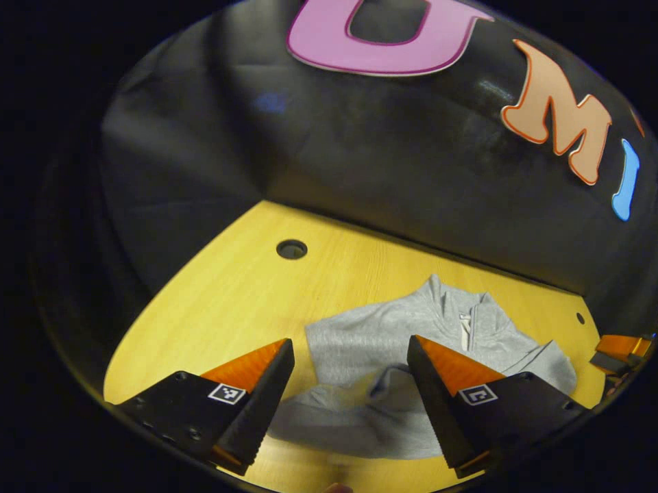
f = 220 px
between point (508, 194) and point (367, 257) which is further from camera
Use a full sentence.

In terms of distance to the camera, between point (508, 194) and point (367, 257) the larger belongs to point (367, 257).

Going by depth from the camera, is point (411, 208) the nearer one relative to the yellow wooden worktop at (238, 301)? Return a boolean.

false

how far away is the yellow wooden worktop at (238, 301) from point (454, 204)
Use a full sentence.

Going straight from point (454, 204) to the yellow wooden worktop at (238, 301) covers 36 cm.

